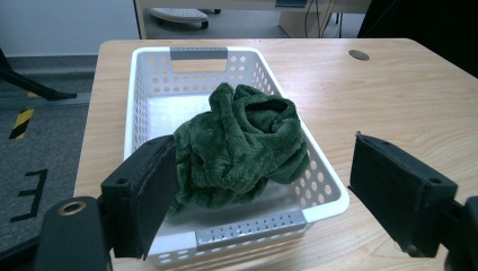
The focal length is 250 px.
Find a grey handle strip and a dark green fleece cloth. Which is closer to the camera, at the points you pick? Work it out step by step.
Grey handle strip: pixel (223, 235), depth ≈ 16.5 cm
Dark green fleece cloth: pixel (241, 147), depth ≈ 19.9 cm
Compare the depths: 16.5 < 19.9
Answer: grey handle strip
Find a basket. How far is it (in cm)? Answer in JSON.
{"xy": [169, 89], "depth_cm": 36.1}
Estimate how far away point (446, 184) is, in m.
0.064
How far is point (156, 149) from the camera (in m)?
0.084
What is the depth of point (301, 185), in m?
0.259
